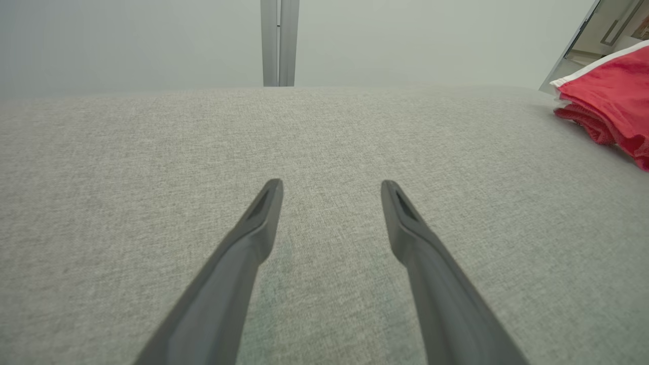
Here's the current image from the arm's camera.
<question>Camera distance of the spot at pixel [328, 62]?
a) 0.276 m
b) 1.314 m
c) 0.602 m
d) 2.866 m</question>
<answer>c) 0.602 m</answer>
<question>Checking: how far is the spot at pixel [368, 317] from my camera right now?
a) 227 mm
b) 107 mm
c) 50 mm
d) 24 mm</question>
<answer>b) 107 mm</answer>
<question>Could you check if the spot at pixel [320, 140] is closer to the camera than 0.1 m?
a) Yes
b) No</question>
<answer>b) No</answer>
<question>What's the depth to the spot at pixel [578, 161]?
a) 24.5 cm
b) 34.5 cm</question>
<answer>a) 24.5 cm</answer>
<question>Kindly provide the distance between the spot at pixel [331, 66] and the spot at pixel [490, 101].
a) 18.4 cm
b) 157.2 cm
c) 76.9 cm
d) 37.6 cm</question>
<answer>d) 37.6 cm</answer>
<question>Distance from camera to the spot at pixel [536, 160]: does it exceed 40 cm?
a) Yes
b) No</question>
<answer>b) No</answer>
